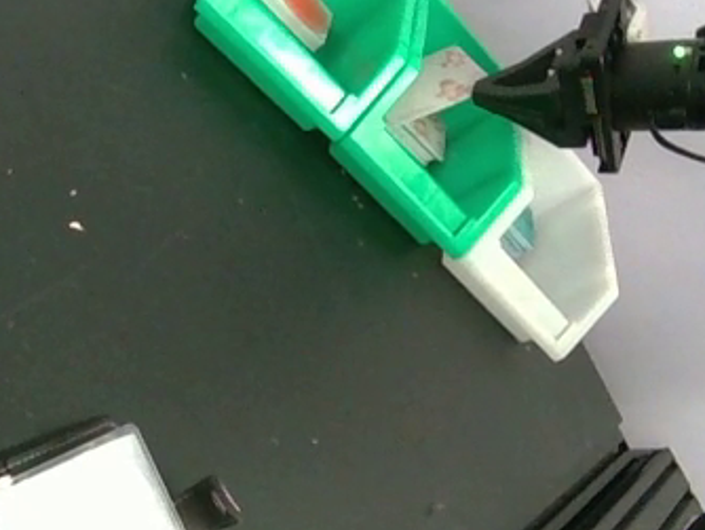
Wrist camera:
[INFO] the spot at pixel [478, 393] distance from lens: 565 mm
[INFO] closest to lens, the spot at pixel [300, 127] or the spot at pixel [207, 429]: the spot at pixel [207, 429]
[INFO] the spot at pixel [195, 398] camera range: 367 mm
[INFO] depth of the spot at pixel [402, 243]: 584 mm
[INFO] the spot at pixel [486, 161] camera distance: 626 mm
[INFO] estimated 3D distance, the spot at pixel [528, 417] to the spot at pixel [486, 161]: 187 mm
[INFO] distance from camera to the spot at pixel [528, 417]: 607 mm
